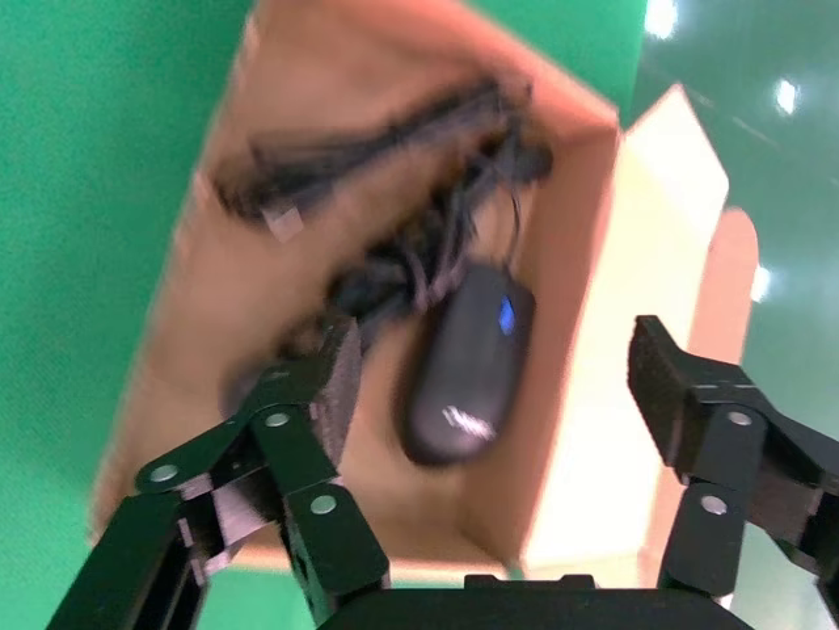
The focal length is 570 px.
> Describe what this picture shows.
A robot gripper is held over an open cardboard box containing a black computer mouse and bundles of dark cable, with a green surface around it.
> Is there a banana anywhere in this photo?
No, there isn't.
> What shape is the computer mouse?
It is a rounded, elongated oval.
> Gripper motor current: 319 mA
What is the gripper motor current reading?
The gripper motor current is 319 mA.
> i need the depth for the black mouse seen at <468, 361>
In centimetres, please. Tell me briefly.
Maybe 29.2 cm.
